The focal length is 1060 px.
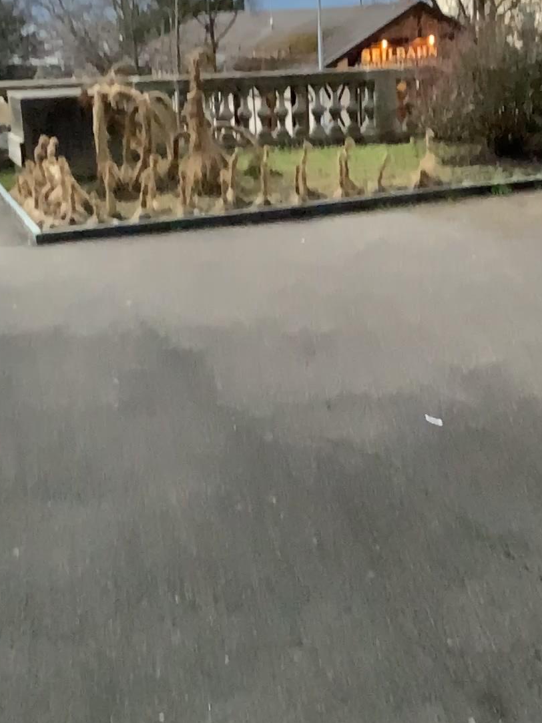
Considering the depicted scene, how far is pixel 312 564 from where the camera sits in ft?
10.1

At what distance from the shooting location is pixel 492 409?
4243mm

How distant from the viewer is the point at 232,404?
4460mm

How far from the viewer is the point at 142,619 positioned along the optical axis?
112 inches

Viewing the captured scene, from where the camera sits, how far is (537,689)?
2.48 meters

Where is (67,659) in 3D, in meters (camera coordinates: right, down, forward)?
(-0.49, 0.72, 2.69)

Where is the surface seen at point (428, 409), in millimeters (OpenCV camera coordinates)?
(633, 194, 4287)

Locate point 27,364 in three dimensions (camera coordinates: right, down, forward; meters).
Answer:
(-1.14, 0.01, 5.09)

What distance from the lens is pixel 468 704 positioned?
2.44 metres

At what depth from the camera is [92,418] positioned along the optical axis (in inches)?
171

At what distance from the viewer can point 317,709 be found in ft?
8.04

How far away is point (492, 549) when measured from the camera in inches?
123
